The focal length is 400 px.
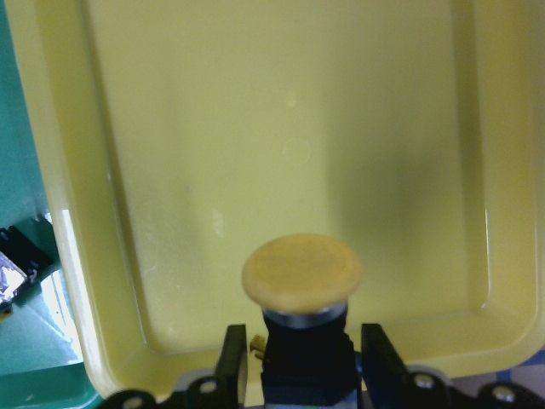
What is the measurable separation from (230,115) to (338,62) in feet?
0.221

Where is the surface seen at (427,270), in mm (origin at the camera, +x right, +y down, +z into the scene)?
(93, 40, 240)

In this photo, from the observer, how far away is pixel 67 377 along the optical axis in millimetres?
235

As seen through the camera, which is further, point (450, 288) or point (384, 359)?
point (450, 288)

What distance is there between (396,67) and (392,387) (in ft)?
0.561

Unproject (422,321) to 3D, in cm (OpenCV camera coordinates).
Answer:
(9.0, 7.1, 24.1)

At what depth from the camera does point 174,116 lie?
0.224 meters

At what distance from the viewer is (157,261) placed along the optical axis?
23.6cm

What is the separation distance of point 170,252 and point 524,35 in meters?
0.224

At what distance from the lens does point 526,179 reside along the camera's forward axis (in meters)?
0.212

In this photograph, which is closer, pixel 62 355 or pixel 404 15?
pixel 404 15

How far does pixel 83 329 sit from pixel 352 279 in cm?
15.2

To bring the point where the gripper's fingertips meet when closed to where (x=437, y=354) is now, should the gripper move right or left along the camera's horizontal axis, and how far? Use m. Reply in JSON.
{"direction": "right", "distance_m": 0.079}

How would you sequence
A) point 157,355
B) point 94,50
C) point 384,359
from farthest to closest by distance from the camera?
1. point 157,355
2. point 94,50
3. point 384,359

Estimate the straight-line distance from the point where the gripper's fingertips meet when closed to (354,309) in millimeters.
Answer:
91

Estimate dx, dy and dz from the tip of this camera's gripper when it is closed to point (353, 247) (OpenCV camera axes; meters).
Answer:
(0.036, -0.032, 0.077)

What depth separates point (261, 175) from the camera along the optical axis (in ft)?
0.754

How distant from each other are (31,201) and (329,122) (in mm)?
177

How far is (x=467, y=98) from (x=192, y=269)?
0.618 feet

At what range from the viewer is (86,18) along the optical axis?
0.703 ft

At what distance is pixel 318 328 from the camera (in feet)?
0.430

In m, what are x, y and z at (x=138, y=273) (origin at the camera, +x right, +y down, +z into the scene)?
(-0.081, 0.041, 0.236)

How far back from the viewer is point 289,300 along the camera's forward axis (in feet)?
0.427

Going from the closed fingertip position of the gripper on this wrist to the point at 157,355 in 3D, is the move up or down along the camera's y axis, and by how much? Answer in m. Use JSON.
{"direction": "down", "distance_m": 0.034}

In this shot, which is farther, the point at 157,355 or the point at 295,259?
the point at 157,355

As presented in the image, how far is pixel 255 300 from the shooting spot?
0.137 metres

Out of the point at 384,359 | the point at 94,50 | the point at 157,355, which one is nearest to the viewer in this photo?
the point at 384,359
